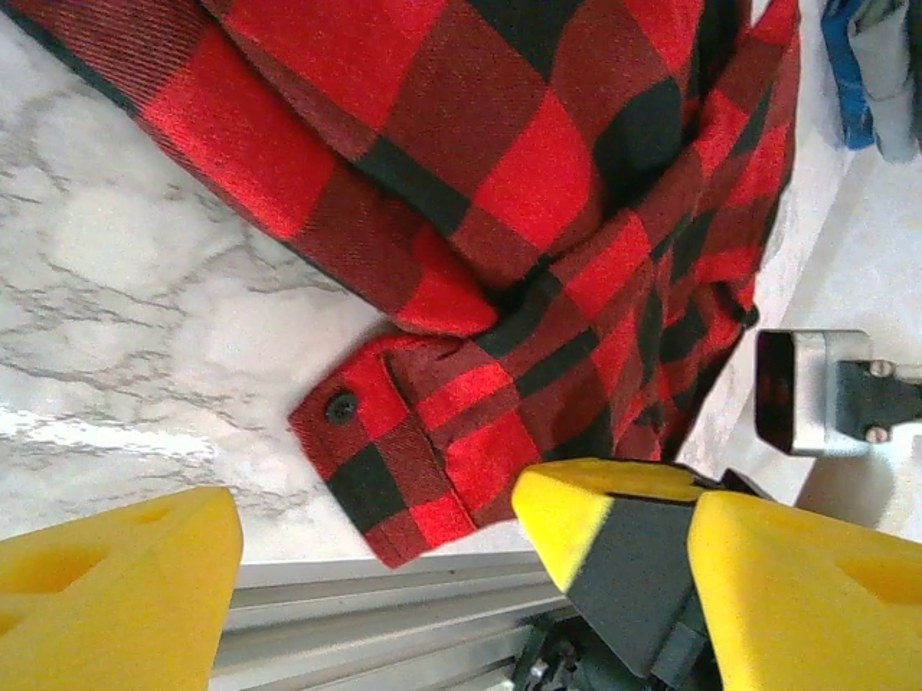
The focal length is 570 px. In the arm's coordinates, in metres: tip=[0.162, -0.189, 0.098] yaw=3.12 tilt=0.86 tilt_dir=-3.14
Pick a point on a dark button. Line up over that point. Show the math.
Dark button: at (343, 403)
Going straight down, the gripper lands at: (212, 348)
Offset right in the image ≈ 0.035 m
Offset up in the image ≈ -0.033 m
Image right, in the arm's axes = (cos(yaw), sin(yaw)) = (cos(3.12), sin(3.12)) = (-1.000, 0.022)
Image up, in the arm's axes = (-sin(yaw), cos(yaw)) = (-0.022, -1.000)
Move = offset right * image right + offset up * image up = 0.035 * (-1.000, 0.022) + (-0.033) * (-0.022, -1.000) = (-0.034, 0.034) m
Target = tip + move = (0.162, -0.189) + (-0.034, 0.034) = (0.128, -0.155) m
Distance to move = sqrt((-0.034)^2 + 0.034^2) = 0.048 m
Lined up before the move (within 0.02 m)? 0.048 >= 0.02, so no
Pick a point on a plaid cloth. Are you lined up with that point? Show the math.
Plaid cloth: at (542, 180)
Going straight down, the gripper lands at: (212, 348)
Offset right in the image ≈ 0.096 m
Offset up in the image ≈ 0.032 m
Image right, in the arm's axes = (cos(yaw), sin(yaw)) = (cos(3.12), sin(3.12)) = (-1.000, 0.022)
Image up, in the arm's axes = (-sin(yaw), cos(yaw)) = (-0.022, -1.000)
Move = offset right * image right + offset up * image up = 0.096 * (-1.000, 0.022) + 0.032 * (-0.022, -1.000) = (-0.097, -0.030) m
Target = tip + move = (0.162, -0.189) + (-0.097, -0.030) = (0.065, -0.219) m
Distance to move = sqrt((-0.097)^2 + (-0.030)^2) = 0.102 m
Lined up (within 0.02 m)? 0.102 >= 0.02, so no
